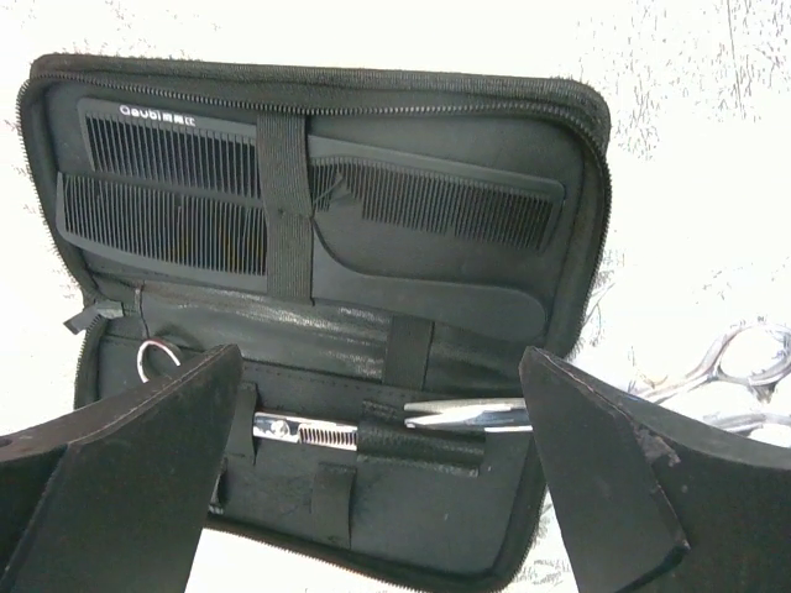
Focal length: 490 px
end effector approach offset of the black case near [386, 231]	2.1 inches.
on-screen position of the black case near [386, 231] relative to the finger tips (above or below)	Above.
